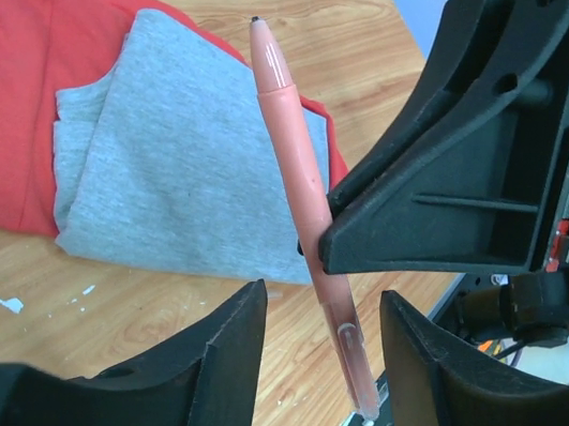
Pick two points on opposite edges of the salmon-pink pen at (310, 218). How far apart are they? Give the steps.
Real size ≈ 1.1 cm
Edges: (294, 223), (331, 213)
Size in the image = √((331 − 294)² + (223 − 213)²) = 38 px
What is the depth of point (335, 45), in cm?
51.7
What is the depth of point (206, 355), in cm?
8.8
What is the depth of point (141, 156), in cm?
28.4
